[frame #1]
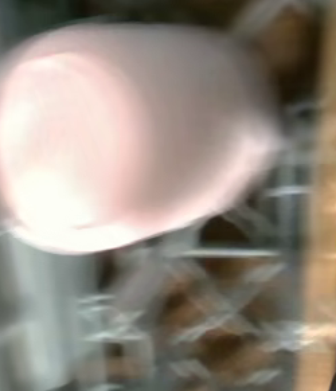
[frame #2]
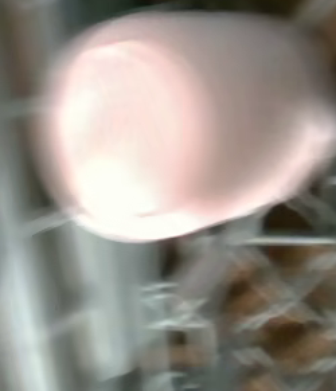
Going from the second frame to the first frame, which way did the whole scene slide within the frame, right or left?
left

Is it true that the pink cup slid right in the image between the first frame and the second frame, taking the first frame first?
yes

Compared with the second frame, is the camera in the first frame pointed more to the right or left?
right

